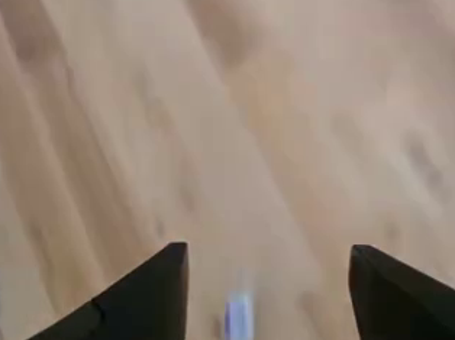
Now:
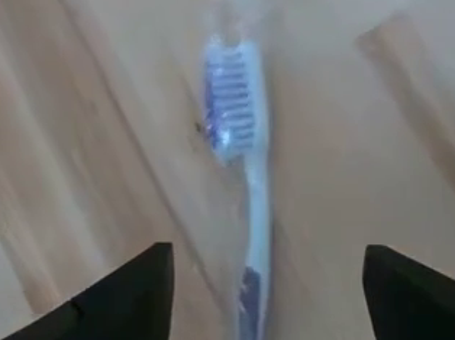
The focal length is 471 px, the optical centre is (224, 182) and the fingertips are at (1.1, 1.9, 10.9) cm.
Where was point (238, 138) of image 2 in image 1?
out of view
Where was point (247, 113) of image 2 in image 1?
[245, 333]
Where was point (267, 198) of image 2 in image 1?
out of view
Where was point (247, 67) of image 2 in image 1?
[245, 307]
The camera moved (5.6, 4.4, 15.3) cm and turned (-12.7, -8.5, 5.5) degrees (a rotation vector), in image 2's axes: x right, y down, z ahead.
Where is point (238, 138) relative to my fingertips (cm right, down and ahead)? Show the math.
Match in image 1: out of view, so can't triangulate
Depth: about 13.9 cm
Right of the camera = (x - centre x) * depth / focal length = (238 - 224) * 13.9 / 471 = 0.4 cm
Down from the camera = (y - centre y) * depth / focal length = (138 - 182) * 13.9 / 471 = -1.3 cm
Offset = (right, down, depth) - fingertips = (0.4, -1.3, 13.9) - (1.1, 1.9, 10.9) = (-0.7, -3.2, 3.0) cm
Would closing now pinch that exact spot? no
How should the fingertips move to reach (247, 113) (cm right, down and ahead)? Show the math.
Match in image 1: (245, 333)
Lens distortion: small
With the camera's turn undone = (245, 333) rotated by (12.7, 8.5, -5.5) degrees = (323, 220)
Parallax in y = 220 - 113 = 107 px
Pixels from centre = 220 - 182 = 38 px
Depth = (focal length * move down - pixels from centre * move ahead) / parallax = (471 * 4.4 - 38 * 15.3) / 107 = (2072.4 - 581.4) / 107 = 1491 / 107 = 13.9 cm
Right of the camera = (x - centre x) * depth / focal length = (247 - 224) * 13.9 / 471 = 0.7 cm
Down from the camera = (y - centre y) * depth / focal length = (113 - 182) * 13.9 / 471 = -2.0 cm
Offset = (right, down, depth) - fingertips = (0.7, -2.0, 13.9) - (1.1, 1.9, 10.9) = (-0.4, -3.9, 3.0) cm
Would closing now pinch that exact spot? no
